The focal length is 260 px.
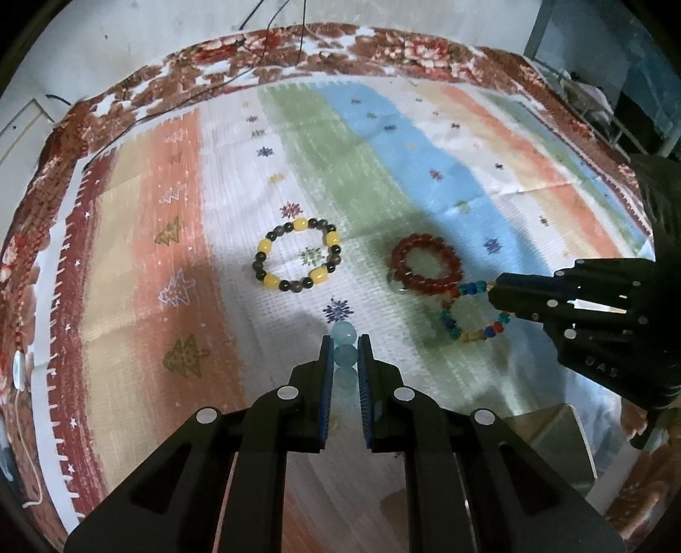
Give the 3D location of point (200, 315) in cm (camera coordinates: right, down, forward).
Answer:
(-12.2, 2.9, 19.6)

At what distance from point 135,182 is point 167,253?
17.3 centimetres

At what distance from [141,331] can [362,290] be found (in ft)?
0.67

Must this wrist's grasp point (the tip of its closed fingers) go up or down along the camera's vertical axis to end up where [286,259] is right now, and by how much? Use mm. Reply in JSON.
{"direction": "up", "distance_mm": 54}

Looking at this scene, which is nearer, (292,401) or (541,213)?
(292,401)

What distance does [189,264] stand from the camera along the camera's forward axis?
217 mm

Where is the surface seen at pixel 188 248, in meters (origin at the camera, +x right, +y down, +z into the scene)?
(-0.154, -0.032, 0.224)

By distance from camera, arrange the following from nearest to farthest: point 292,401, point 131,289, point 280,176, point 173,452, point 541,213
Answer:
point 173,452
point 292,401
point 131,289
point 280,176
point 541,213

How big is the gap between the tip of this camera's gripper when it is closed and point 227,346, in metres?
0.11

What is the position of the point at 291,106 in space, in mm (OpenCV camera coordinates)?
(-90, -298, 368)

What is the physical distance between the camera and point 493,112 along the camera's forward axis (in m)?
0.48

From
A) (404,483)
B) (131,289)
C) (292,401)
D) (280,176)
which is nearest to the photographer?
(292,401)

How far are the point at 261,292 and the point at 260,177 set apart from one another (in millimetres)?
149

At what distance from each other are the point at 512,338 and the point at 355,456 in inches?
7.01

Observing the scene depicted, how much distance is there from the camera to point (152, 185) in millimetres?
263

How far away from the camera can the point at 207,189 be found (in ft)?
0.86

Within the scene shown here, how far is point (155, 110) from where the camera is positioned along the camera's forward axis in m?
0.37

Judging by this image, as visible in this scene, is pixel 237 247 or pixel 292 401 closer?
pixel 292 401

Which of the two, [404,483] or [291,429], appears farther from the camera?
[404,483]

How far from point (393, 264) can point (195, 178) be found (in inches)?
10.30

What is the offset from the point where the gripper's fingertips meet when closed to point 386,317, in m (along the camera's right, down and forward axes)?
(0.034, -0.005, 0.081)

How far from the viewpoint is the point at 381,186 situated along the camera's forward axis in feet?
0.94

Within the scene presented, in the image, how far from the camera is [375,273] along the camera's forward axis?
231mm

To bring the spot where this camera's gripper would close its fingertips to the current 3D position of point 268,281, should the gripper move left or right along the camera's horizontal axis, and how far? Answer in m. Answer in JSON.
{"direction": "left", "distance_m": 0.063}

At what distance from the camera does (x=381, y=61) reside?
0.55 meters

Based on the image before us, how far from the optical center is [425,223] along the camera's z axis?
26.6cm

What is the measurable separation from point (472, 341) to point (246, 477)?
21.4 centimetres
